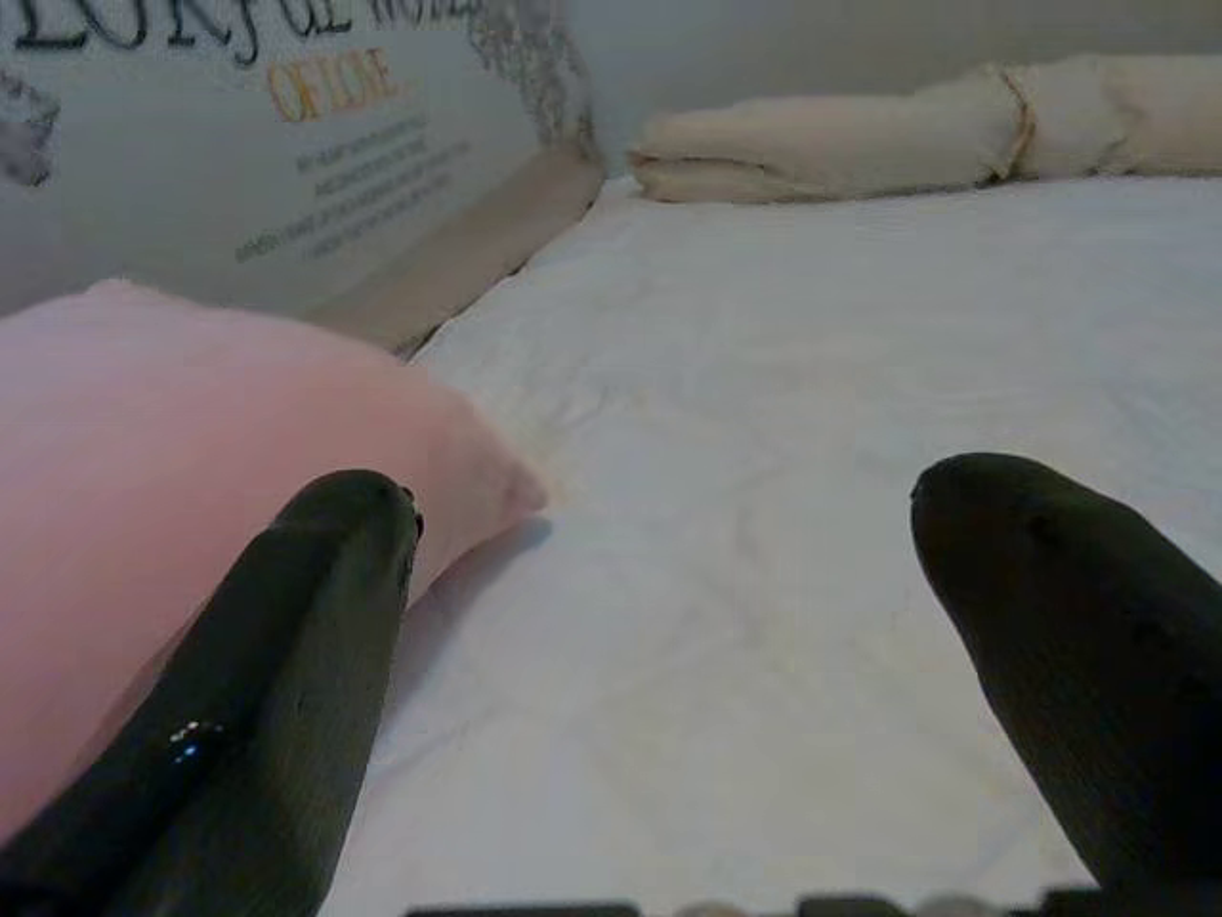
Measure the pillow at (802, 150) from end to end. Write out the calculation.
Actual size ≈ 50.1 cm
Opposite edges: (637, 174), (1026, 120)
Apparent size = √((1026 − 637)² + (174 − 120)²) = 393 px
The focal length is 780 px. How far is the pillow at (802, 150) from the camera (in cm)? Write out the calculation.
Depth = focal length × actual size ÷ apparent size = 780 × 50.1 ÷ 393 = 99.4 cm
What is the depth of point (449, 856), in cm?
26.0
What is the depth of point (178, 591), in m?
0.224
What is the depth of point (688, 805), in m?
0.270
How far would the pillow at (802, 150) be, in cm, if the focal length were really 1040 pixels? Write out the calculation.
Depth = focal length × actual size ÷ apparent size = 1040 × 50.1 ÷ 393 = 132.6 cm
